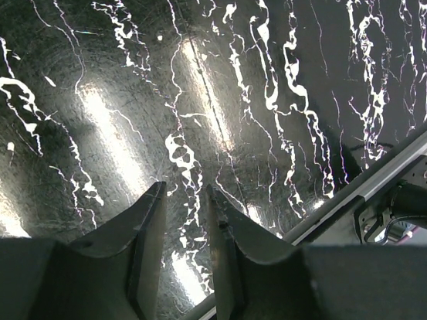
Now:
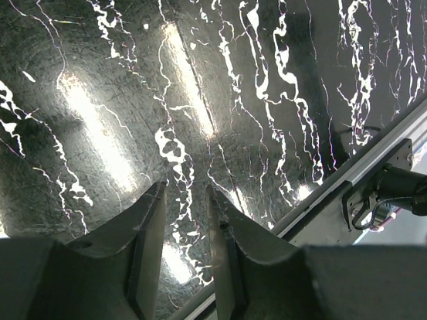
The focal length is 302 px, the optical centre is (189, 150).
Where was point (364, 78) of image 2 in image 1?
[377, 92]
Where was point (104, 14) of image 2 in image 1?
[121, 26]
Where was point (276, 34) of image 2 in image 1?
[286, 47]
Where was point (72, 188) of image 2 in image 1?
[84, 188]
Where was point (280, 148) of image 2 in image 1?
[289, 158]
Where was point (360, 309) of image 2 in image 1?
on the gripper
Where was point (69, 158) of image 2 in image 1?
[83, 159]
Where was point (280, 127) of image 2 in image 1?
[290, 138]
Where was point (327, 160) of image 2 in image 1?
[338, 173]
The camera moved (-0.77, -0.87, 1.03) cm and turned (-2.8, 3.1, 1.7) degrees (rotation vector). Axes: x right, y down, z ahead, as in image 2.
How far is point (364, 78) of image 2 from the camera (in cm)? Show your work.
In image 1: (377, 92)
Lens distortion: small
Corrected for the turn = (377, 92) rotated by (2.8, -3.1, -1.7) degrees = (355, 73)
Disparity in x = 355 - 364 = -9 px, too small to triangulate
Depth ≈ 43.8 cm
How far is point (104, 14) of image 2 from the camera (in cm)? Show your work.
In image 1: (121, 26)
Lens distortion: small
Corrected for the turn = (121, 26) rotated by (2.8, -3.1, -1.7) degrees = (98, 9)
Disparity in x = 98 - 104 = -6 px, too small to triangulate
Depth ≈ 23.6 cm
